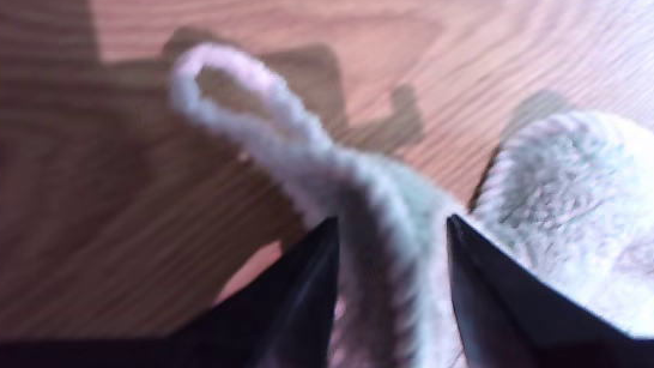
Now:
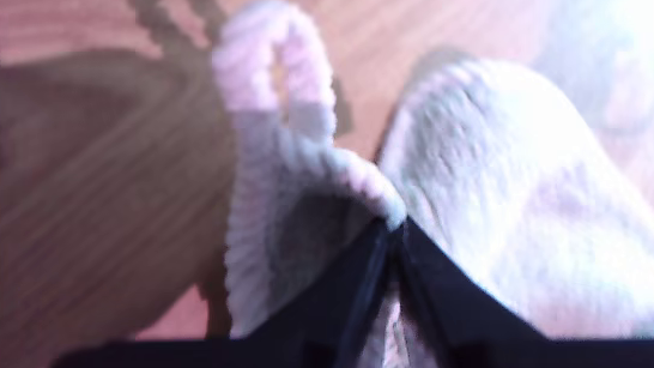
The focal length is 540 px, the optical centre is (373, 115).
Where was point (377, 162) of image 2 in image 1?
[474, 201]
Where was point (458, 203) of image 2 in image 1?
[552, 253]
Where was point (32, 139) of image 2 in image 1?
[177, 157]
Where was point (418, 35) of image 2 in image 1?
[520, 80]
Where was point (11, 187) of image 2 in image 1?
[155, 199]
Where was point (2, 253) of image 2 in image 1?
[141, 260]
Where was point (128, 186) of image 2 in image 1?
[252, 207]
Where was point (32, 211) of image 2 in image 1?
[170, 223]
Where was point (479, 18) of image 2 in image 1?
[580, 67]
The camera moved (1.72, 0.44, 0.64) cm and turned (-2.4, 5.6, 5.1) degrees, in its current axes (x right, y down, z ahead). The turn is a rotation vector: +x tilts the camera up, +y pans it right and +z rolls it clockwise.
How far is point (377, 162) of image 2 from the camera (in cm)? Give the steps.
Match in image 1: (474, 201)
Lens distortion: small
Without the rotation = (474, 201) rotated by (2.4, -5.6, -5.1) degrees = (426, 170)
Shift in x = 426 − 377 = 49 px
Pixels from centre = 426 − 373 = 53 px
Depth = (focal length × move right − pixels from centre × move ahead) ÷ shift = (540 × 1.72 − 53 × 0.64) ÷ 49 = (928.8 − 33.92) ÷ 49 = 894.88 ÷ 49 = 18.3 cm
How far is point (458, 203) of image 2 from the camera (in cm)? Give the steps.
Match in image 1: (552, 253)
Lens distortion: small
Without the rotation = (552, 253) rotated by (2.4, -5.6, -5.1) degrees = (504, 212)
Shift in x = 504 − 458 = 46 px
Pixels from centre = 504 − 373 = 131 px
Depth = (focal length × move right − pixels from centre × move ahead) ÷ shift = (540 × 1.72 − 131 × 0.64) ÷ 46 = (928.8 − 83.84) ÷ 46 = 844.96 ÷ 46 = 18.4 cm
